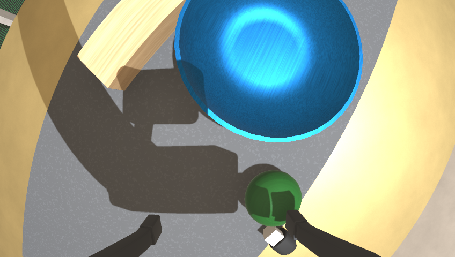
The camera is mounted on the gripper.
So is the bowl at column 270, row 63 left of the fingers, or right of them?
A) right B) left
A
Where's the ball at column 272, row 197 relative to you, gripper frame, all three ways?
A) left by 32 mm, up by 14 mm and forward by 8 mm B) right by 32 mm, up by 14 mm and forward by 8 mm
B
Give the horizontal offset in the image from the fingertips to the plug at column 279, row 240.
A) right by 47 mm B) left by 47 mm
A
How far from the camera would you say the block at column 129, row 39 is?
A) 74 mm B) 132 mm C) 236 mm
B
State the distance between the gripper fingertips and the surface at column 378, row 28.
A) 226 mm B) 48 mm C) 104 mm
A
